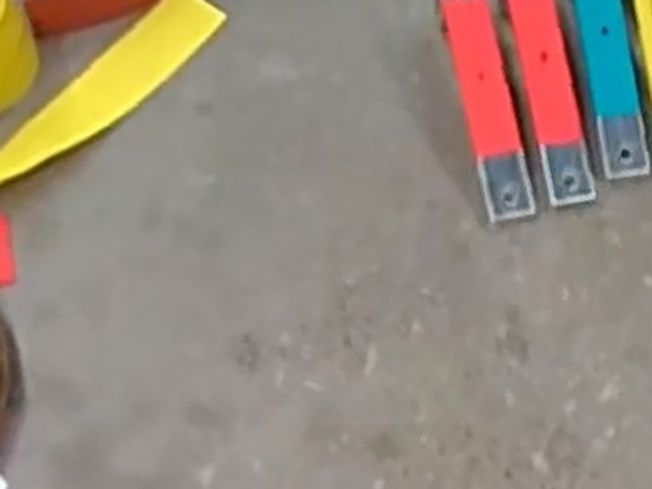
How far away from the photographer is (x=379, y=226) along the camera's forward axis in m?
1.621

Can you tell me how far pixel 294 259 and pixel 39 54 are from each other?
1.603ft

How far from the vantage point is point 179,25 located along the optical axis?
5.920 feet

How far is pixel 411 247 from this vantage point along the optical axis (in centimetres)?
159.8

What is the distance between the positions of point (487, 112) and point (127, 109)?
49.7 cm

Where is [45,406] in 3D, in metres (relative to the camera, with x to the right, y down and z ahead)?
(-0.337, 0.200, 1.507)

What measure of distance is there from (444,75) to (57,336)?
64.3 centimetres

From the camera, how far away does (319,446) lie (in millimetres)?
1465

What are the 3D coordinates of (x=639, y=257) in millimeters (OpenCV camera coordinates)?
(420, 16, 1558)

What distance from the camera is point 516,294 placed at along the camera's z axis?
5.069ft

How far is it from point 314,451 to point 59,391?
32.3 centimetres

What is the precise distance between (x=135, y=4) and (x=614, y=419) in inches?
36.54

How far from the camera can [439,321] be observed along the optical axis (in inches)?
60.65

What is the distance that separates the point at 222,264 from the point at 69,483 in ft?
1.107

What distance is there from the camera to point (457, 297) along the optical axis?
1556mm

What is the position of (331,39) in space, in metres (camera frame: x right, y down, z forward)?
(0.012, -0.297, 1.782)

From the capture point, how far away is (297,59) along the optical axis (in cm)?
176.2

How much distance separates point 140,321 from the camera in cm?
156.3
